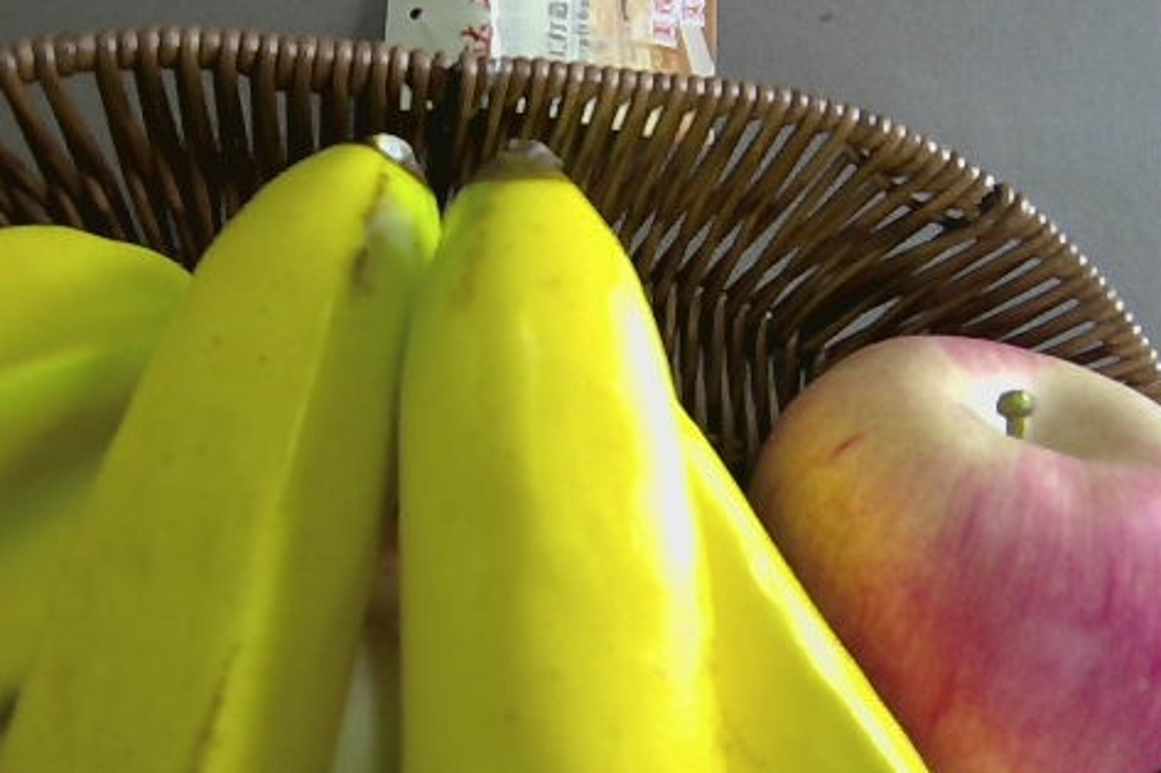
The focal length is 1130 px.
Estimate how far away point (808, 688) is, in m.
0.12
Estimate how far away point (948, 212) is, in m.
0.22
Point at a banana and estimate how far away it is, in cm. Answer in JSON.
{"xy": [563, 769], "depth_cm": 10.2}
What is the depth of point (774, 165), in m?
0.21
